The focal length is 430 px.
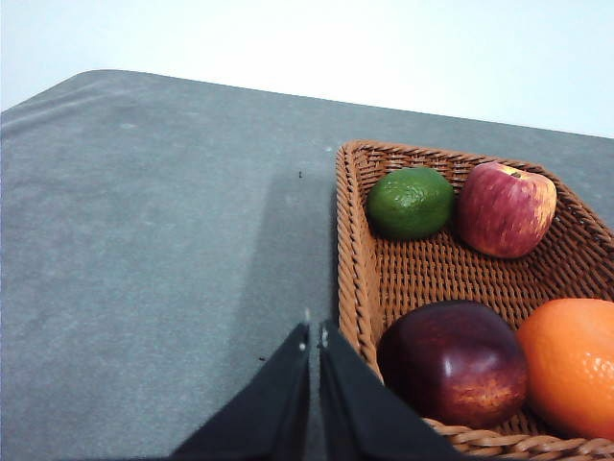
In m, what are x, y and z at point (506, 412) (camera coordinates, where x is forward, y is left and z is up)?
(0.195, -0.083, -0.081)

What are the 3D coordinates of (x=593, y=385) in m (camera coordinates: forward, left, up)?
(0.197, -0.124, -0.070)

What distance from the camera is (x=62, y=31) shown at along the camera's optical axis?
0.675 meters

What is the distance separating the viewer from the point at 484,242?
34.3cm

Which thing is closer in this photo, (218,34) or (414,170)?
(414,170)

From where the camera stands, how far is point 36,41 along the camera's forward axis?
2.245 feet

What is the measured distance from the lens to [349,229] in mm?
274

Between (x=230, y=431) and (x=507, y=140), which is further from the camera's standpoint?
(x=507, y=140)

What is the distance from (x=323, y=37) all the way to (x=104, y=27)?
33.6 centimetres

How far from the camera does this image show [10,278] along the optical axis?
0.291 meters

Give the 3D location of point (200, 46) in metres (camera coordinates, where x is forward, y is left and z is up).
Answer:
(0.680, 0.184, 0.284)

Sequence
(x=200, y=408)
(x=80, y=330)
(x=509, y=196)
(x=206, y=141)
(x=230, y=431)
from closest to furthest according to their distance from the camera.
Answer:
(x=230, y=431) → (x=200, y=408) → (x=80, y=330) → (x=509, y=196) → (x=206, y=141)

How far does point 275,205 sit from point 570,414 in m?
0.286

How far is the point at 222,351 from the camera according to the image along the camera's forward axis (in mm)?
263

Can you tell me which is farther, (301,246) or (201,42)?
(201,42)

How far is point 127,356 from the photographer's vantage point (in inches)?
9.89

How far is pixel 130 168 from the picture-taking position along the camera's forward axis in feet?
1.435

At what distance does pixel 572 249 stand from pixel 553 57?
1.534 feet

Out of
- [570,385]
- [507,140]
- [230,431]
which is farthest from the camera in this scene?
[507,140]

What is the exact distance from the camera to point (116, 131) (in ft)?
1.669

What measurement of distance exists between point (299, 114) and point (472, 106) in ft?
0.950

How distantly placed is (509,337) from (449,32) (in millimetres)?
576

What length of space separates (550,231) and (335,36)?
1.488ft
